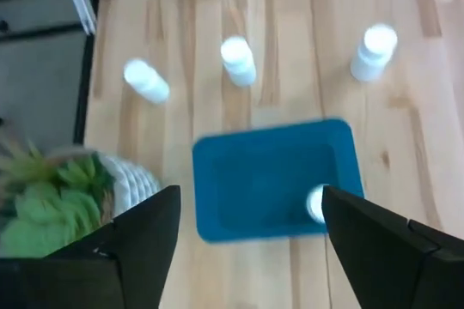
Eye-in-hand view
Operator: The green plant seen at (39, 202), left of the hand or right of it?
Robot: Left.
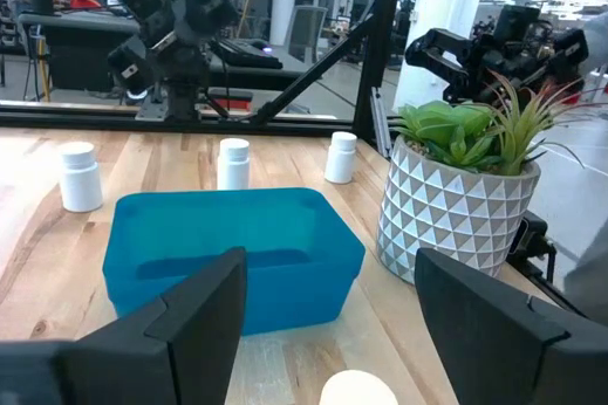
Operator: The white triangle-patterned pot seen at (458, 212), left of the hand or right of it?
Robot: Right.
